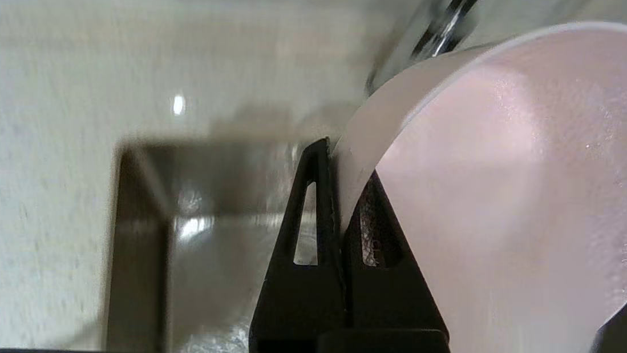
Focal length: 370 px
- Let me know the depth of the tap. [cm] Round it.
- About 29 cm
